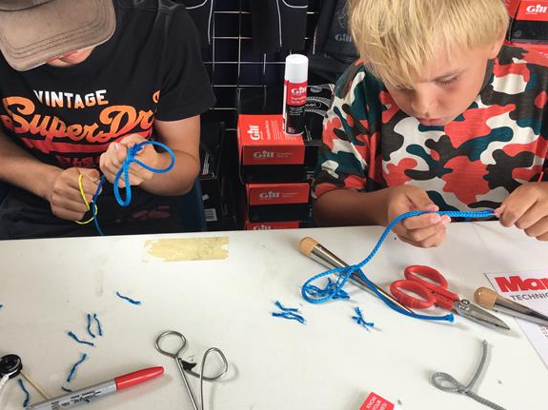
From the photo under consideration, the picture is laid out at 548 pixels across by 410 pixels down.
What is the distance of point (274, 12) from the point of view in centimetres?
189

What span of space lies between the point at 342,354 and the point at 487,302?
236 mm

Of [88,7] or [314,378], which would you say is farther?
[88,7]

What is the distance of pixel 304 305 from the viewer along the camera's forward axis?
87cm

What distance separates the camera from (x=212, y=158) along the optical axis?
81.1 inches

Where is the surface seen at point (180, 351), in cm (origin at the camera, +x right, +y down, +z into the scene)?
(-13, 20, 79)

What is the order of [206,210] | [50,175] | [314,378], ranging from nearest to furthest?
1. [314,378]
2. [50,175]
3. [206,210]

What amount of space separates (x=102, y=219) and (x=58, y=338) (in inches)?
20.4

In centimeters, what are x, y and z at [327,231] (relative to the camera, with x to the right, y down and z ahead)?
(9, 5, 101)

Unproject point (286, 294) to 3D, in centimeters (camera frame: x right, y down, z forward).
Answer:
(2, 14, 89)

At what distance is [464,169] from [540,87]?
0.67 ft

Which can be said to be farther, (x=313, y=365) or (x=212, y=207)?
(x=212, y=207)

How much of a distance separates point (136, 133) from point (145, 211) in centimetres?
19

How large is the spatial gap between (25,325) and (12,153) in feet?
1.72

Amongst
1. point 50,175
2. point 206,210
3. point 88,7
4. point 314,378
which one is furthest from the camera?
point 206,210

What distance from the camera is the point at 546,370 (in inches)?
31.1

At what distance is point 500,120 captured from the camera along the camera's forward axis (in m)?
1.12

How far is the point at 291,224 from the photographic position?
1.86m

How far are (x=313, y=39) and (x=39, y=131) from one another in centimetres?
123

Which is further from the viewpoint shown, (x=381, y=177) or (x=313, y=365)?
(x=381, y=177)

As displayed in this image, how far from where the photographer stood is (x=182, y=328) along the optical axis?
2.72 ft

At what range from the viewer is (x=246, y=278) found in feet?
2.99

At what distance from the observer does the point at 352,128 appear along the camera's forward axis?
117cm
